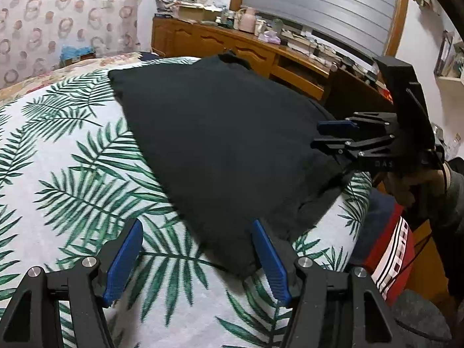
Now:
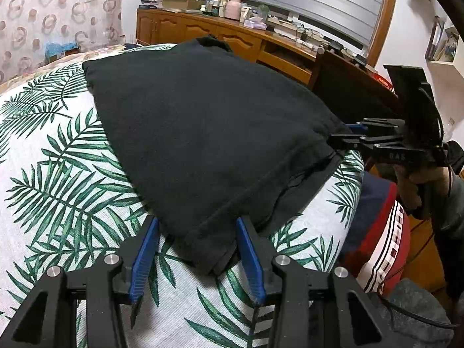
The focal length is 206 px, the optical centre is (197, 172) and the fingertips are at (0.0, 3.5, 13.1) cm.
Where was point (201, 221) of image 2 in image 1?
[232, 230]
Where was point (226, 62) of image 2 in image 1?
[248, 80]
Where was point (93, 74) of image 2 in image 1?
[120, 84]
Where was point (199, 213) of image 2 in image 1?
[229, 223]
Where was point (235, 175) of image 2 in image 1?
[261, 190]
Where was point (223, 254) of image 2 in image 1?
[250, 260]
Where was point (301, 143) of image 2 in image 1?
[317, 160]
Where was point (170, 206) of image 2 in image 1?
[203, 216]
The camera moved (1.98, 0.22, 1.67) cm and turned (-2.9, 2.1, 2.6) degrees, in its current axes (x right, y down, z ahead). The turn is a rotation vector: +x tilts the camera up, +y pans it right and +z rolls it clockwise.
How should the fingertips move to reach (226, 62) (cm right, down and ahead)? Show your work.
Match in image 1: (248, 80)
Lens distortion: too large to triangulate
Estimated depth ≈ 23.6 cm
Right of the camera ≈ 3.8 cm
Down from the camera ≈ -14.2 cm
From the fingertips = (right, down, depth) - fingertips = (3.8, -14.2, 23.6) - (0.0, 3.5, 13.1) = (3.8, -17.7, 10.5) cm
Between the fingers? no
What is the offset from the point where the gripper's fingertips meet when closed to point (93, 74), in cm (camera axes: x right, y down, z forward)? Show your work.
Match in image 1: (120, 84)
Lens distortion: too large to triangulate
Estimated depth ≈ 23.5 cm
Right of the camera ≈ -14.4 cm
Down from the camera ≈ -13.6 cm
From the fingertips = (right, down, depth) - fingertips = (-14.4, -13.6, 23.5) - (0.0, 3.5, 13.1) = (-14.4, -17.1, 10.4) cm
Between the fingers? no
